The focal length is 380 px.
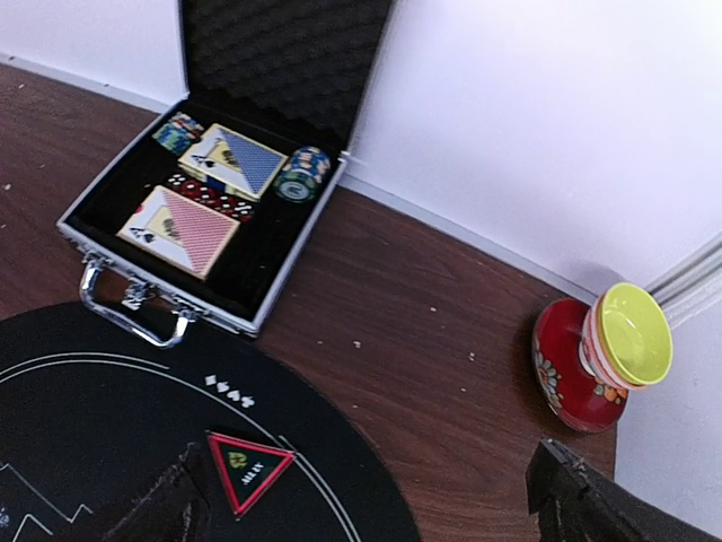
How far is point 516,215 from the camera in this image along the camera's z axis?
0.417 metres

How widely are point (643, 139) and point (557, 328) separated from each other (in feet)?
0.722

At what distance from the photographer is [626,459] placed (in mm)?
338

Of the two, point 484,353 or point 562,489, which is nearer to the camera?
point 562,489

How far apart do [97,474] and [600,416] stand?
0.473 metres

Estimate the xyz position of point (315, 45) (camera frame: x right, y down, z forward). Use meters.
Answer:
(-0.044, -0.193, 0.292)

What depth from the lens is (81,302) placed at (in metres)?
0.260

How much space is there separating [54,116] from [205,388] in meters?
0.395

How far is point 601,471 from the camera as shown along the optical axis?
32.2cm

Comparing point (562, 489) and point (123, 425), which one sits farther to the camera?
point (123, 425)

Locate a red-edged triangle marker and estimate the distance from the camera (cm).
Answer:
(245, 470), 24.0 cm

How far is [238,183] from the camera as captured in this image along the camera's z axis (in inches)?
13.32

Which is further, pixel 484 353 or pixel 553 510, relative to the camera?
pixel 484 353

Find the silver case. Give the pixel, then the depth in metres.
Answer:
(298, 243), 0.317 metres

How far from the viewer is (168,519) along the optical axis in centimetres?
6.9

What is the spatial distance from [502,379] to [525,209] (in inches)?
7.53

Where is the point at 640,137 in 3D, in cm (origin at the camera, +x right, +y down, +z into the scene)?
(26.4, -12.6, 28.9)

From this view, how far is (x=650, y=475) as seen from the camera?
0.312 m

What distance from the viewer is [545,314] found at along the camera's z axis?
377mm
